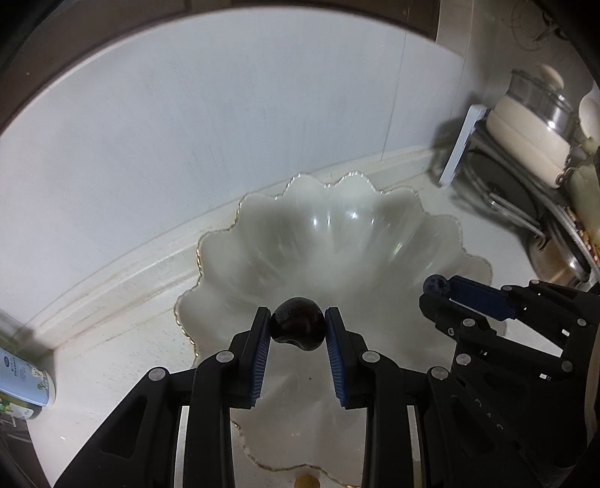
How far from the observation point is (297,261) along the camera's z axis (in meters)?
0.242

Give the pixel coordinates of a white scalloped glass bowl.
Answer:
(338,240)

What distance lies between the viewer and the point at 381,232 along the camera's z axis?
0.246 m

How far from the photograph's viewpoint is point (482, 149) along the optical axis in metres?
0.231

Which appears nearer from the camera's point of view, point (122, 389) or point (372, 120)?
point (122, 389)

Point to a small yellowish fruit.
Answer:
(306, 481)

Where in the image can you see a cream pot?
(525,124)

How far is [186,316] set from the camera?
0.154 meters

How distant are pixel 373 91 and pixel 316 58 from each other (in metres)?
0.089

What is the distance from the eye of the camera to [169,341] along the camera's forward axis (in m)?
0.202

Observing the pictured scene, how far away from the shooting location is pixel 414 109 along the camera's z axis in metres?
0.251

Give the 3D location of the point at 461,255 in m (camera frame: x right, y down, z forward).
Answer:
(0.170, 0.001, 0.197)

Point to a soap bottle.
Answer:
(23,379)

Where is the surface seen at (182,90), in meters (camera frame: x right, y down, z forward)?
(-0.082, -0.117, 0.119)

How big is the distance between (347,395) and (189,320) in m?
0.133

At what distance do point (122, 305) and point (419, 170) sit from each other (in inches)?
19.57

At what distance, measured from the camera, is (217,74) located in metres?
0.123

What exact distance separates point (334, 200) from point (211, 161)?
133mm

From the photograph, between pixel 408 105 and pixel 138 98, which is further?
pixel 408 105

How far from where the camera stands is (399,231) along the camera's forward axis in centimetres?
23.9

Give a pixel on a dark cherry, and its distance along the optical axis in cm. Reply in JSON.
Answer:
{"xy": [298, 329], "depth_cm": 10.7}

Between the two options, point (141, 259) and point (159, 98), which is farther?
point (141, 259)
